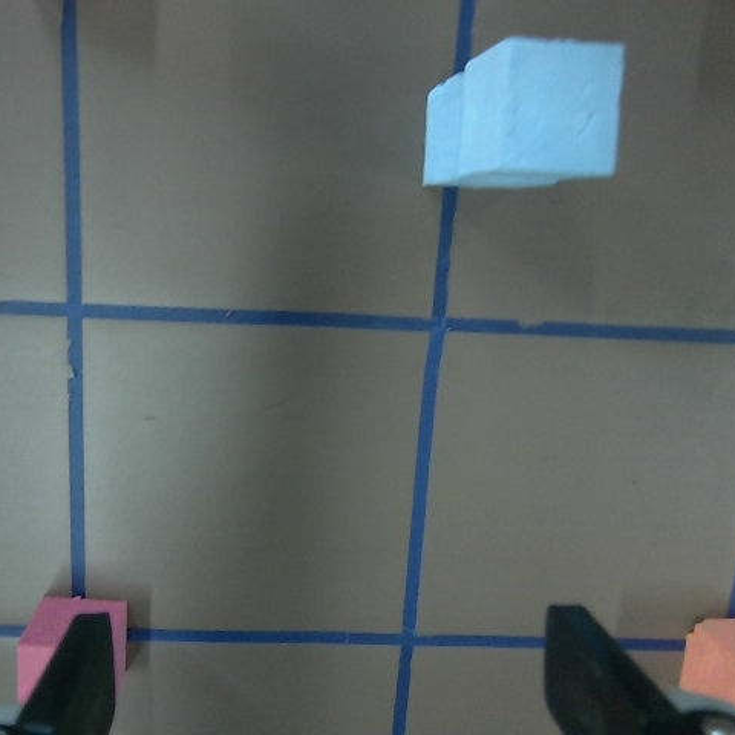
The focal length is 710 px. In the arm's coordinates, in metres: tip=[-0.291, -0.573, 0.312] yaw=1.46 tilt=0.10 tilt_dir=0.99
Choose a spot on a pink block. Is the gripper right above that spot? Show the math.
Pink block: pixel (55, 613)
Spot straight below the gripper: (248, 381)
Error right in the image ≈ -0.137 m
Error up in the image ≈ -0.156 m
Image right, in the arm's axes = (cos(yaw), sin(yaw)) = (cos(1.46), sin(1.46)) = (0.111, 0.994)
Image up, in the arm's axes = (-sin(yaw), cos(yaw)) = (-0.994, 0.111)
Move = error right × image right + error up × image up = -0.137 × (0.111, 0.994) + (-0.156) × (-0.994, 0.111) = (0.140, -0.153) m
New position = tip + move = (-0.291, -0.573) + (0.140, -0.153) = (-0.151, -0.726) m
Distance to move = √(0.140² + (-0.153)²) = 0.207 m
Lined up (within 0.02 m)? 0.207 ≥ 0.02, so no
